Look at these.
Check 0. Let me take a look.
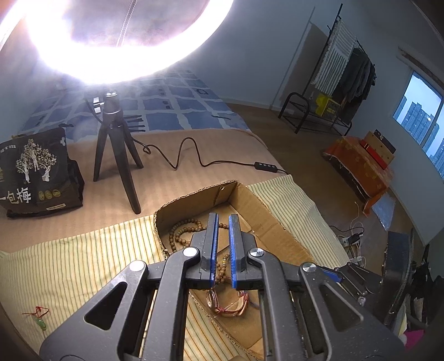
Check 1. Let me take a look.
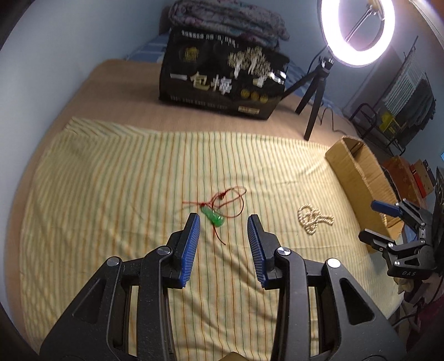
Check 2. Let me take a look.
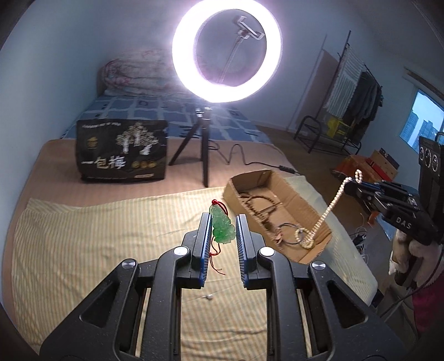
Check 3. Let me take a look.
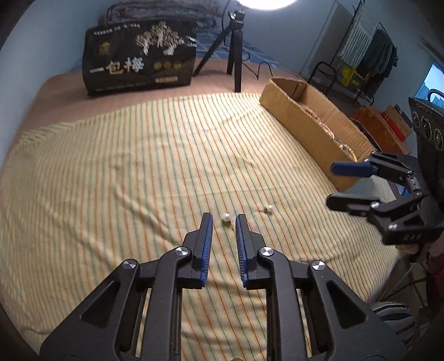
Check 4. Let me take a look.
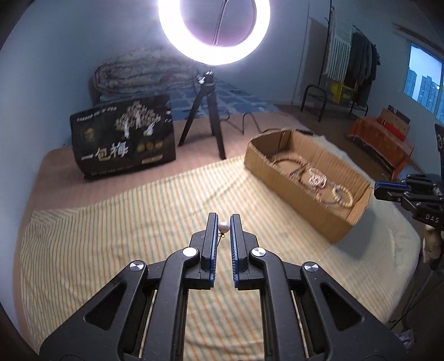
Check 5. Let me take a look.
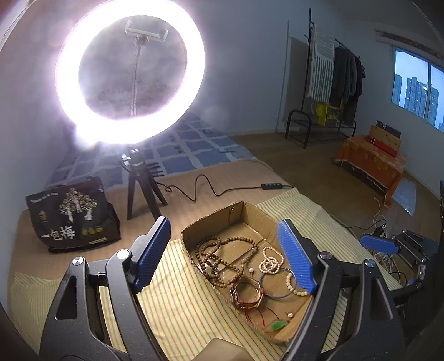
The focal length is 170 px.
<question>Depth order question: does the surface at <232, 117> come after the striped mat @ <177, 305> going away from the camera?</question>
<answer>yes</answer>
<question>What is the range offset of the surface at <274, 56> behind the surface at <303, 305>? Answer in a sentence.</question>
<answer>Subtracting the depth of the surface at <303, 305> from that of the surface at <274, 56> gives 135.6 cm.</answer>
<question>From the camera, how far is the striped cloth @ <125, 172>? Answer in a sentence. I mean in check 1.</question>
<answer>The striped cloth @ <125, 172> sits 19.2 cm from the camera.</answer>
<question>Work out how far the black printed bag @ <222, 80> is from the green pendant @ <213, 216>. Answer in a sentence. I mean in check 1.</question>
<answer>The distance from the black printed bag @ <222, 80> to the green pendant @ <213, 216> is 23.1 cm.</answer>
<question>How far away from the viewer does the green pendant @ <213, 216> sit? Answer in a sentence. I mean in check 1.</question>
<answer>The distance from the camera to the green pendant @ <213, 216> comes out to 19.8 cm.</answer>
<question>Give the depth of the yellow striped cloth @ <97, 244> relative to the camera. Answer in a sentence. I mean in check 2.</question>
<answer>Looking through the camera, the yellow striped cloth @ <97, 244> is about 23.8 cm away.</answer>
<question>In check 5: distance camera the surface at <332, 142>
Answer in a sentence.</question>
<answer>The surface at <332, 142> appears at a camera distance of 208.2 cm.</answer>
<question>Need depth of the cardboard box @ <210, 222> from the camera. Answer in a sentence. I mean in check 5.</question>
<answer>The camera is separated from the cardboard box @ <210, 222> by 33.9 cm.</answer>
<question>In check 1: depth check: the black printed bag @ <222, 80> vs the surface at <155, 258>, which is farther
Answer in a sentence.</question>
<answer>Out of the black printed bag @ <222, 80> and the surface at <155, 258>, the one further from the camera is the black printed bag @ <222, 80>.</answer>
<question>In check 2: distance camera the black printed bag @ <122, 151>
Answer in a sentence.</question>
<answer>The depth of the black printed bag @ <122, 151> is 34.5 cm.</answer>
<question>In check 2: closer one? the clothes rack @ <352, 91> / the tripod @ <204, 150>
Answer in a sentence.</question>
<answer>The nearer to the camera, of the clothes rack @ <352, 91> and the tripod @ <204, 150>, is the tripod.</answer>
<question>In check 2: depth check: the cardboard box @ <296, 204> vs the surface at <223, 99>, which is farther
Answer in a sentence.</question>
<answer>Seen from the camera, of the cardboard box @ <296, 204> and the surface at <223, 99> the further one is the cardboard box @ <296, 204>.</answer>
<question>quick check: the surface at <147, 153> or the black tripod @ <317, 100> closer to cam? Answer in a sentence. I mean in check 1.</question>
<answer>Weighing the surface at <147, 153> against the black tripod @ <317, 100> for camera distance, the nearer is the surface at <147, 153>.</answer>
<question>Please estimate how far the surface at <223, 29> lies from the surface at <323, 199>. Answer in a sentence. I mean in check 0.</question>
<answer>From the surface at <223, 29> to the surface at <323, 199> it is 161.2 cm.</answer>
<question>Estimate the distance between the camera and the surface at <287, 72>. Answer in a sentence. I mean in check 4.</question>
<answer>The surface at <287, 72> has a depth from the camera of 172.1 cm.</answer>
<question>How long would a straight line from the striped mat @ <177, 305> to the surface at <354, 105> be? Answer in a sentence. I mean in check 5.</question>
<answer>The 3D distance between the striped mat @ <177, 305> and the surface at <354, 105> comes to 273.1 cm.</answer>
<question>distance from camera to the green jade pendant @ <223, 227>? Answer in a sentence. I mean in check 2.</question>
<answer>From the look of it, the green jade pendant @ <223, 227> is 11.3 cm from the camera.</answer>
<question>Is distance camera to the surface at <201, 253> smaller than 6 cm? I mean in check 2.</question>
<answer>no</answer>
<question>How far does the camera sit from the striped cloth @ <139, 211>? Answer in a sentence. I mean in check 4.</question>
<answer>The striped cloth @ <139, 211> sits 26.6 cm from the camera.</answer>
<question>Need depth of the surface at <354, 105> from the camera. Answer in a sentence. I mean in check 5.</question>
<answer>The camera depth at the surface at <354, 105> is 171.1 cm.</answer>
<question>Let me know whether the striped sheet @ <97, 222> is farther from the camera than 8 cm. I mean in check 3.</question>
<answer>yes</answer>
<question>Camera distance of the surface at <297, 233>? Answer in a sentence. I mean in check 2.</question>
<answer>The surface at <297, 233> sits 38.6 cm from the camera.</answer>
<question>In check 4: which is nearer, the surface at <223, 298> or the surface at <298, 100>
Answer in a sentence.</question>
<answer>Of the surface at <223, 298> and the surface at <298, 100>, the one in front from the camera's view is the surface at <223, 298>.</answer>
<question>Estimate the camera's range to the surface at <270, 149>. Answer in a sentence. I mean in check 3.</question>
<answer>The distance between the lens and the surface at <270, 149> is 26.5 cm.</answer>
